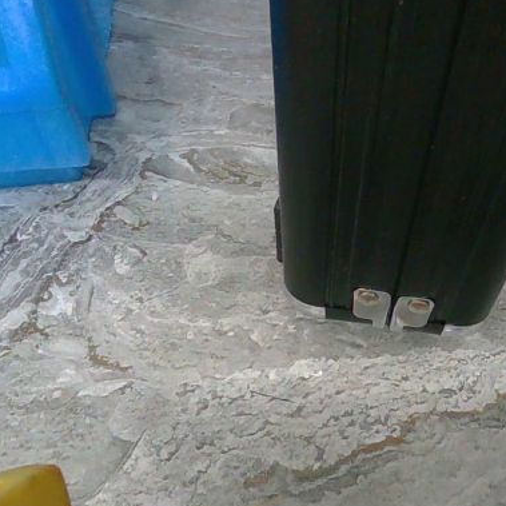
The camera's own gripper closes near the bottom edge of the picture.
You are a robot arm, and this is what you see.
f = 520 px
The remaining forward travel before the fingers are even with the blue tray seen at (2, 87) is 11cm.
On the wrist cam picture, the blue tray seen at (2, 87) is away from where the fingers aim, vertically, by 6cm up.
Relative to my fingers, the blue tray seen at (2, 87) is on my left.
